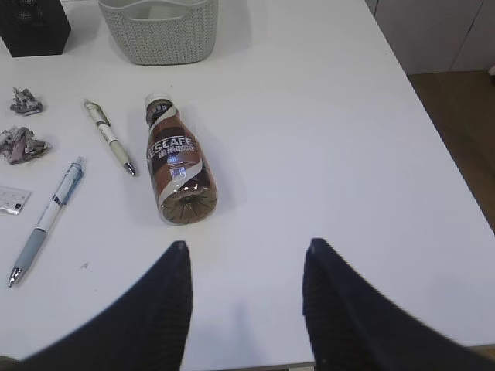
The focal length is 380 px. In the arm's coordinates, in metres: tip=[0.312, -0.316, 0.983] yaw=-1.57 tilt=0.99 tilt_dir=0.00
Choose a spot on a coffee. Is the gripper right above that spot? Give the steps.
Coffee: pixel (176, 160)
Going straight down, the gripper lands at: (243, 349)
Offset right in the picture ≈ -0.061 m
Offset up in the picture ≈ 0.157 m
Picture right, in the arm's axes = (cos(yaw), sin(yaw)) = (cos(-1.57), sin(-1.57)) = (0.001, -1.000)
Picture up, in the arm's axes = (-sin(yaw), cos(yaw)) = (1.000, 0.001)
Move = offset right × picture right + offset up × picture up = -0.061 × (0.001, -1.000) + 0.157 × (1.000, 0.001) = (0.157, 0.061) m
New position = tip + move = (0.312, -0.316) + (0.157, 0.061) = (0.469, -0.255) m
Length of the move = √(0.157² + 0.061²) = 0.168 m
Lined up (within 0.02 m)? 0.168 ≥ 0.02, so no
